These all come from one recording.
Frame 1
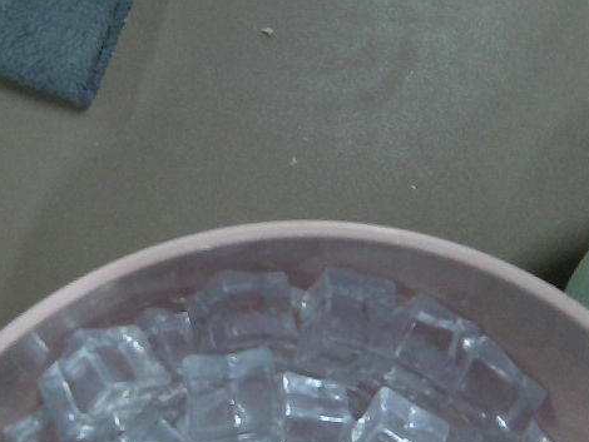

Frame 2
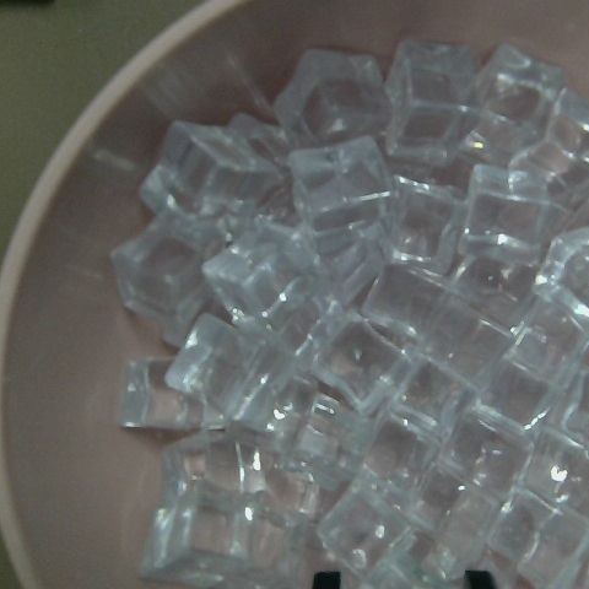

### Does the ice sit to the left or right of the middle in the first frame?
left

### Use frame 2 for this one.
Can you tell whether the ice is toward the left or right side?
right

